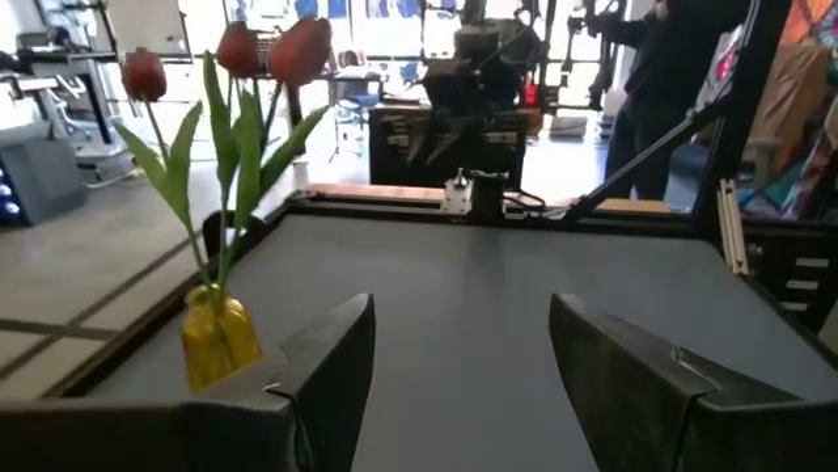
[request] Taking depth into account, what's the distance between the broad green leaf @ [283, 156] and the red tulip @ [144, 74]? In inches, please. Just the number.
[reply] 6
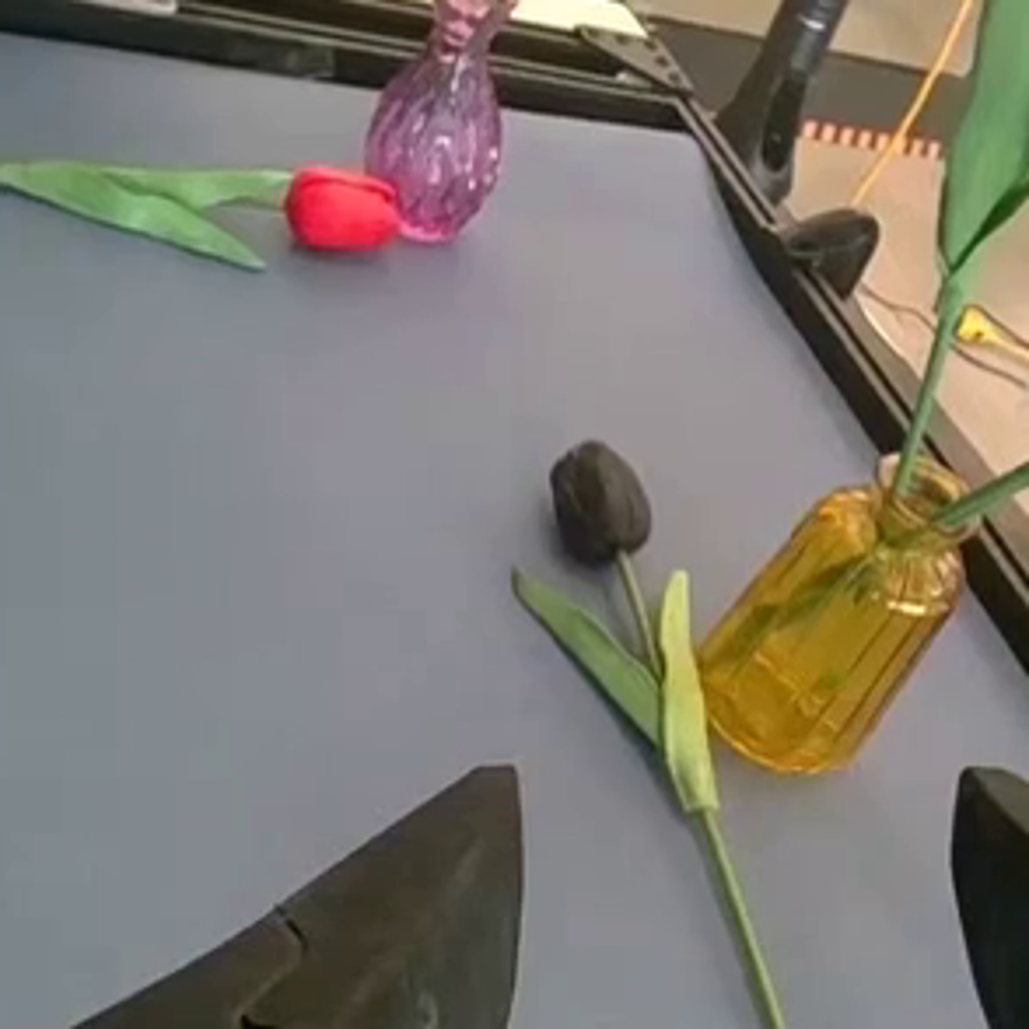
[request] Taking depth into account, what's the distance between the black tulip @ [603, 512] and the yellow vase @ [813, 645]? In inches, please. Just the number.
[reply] 4
